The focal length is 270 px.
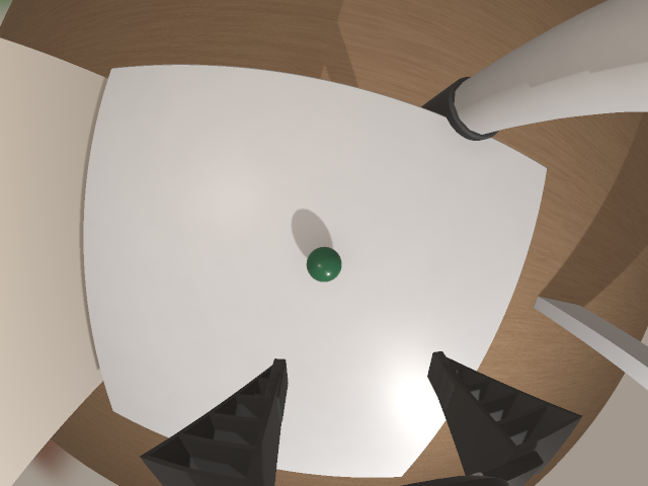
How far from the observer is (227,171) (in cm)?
31.8

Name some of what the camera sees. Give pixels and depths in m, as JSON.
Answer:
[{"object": "ball", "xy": [324, 264], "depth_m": 0.301}]

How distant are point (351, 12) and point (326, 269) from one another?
133.3 cm

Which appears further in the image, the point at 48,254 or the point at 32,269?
the point at 48,254

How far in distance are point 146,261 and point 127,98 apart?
0.26 meters

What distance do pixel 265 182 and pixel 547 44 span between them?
327 millimetres

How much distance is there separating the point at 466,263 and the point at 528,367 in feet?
6.19

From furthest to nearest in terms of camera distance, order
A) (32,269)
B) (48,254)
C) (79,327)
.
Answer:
(79,327) > (48,254) > (32,269)

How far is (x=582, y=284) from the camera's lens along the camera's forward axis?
1287 millimetres

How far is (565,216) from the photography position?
118.3 cm

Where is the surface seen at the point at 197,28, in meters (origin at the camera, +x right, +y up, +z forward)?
(-0.646, 1.098, 0.956)

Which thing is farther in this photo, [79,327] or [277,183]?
[79,327]

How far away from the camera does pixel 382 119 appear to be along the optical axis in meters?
0.31

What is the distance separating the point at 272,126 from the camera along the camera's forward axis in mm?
307

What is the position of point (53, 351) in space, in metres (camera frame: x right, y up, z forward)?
(-0.571, -0.230, 0.322)

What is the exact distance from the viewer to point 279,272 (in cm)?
34.7

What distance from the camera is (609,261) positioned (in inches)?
49.62

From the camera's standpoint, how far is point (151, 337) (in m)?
0.37
